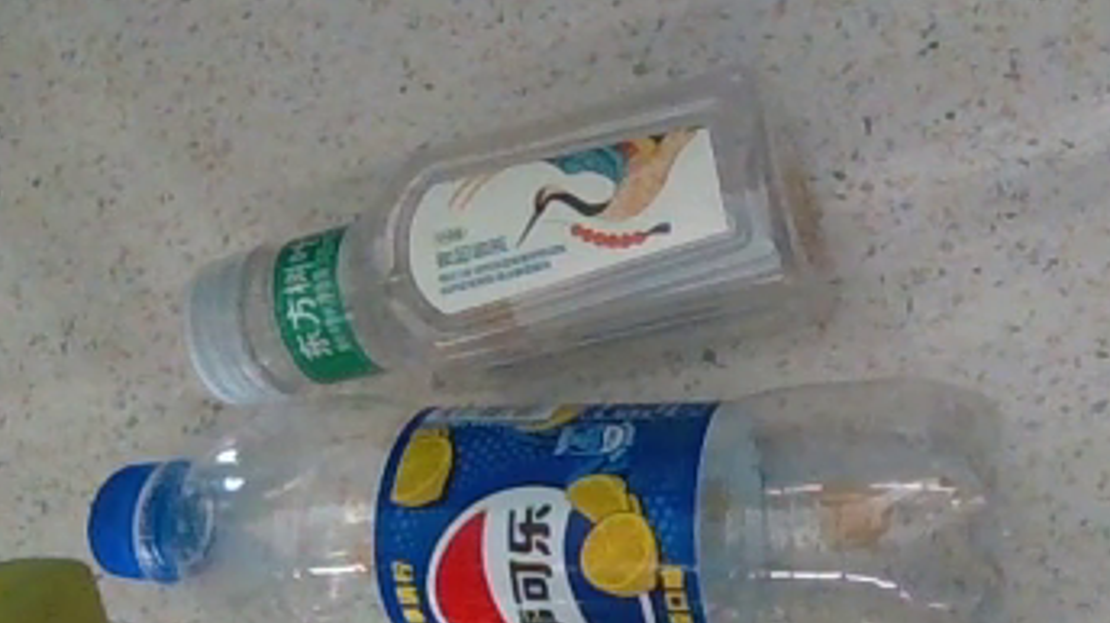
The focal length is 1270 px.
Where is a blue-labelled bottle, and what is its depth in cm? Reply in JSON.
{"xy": [795, 524], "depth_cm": 31.7}
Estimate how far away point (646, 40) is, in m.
0.36
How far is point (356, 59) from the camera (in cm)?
38.6
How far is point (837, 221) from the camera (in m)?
0.33
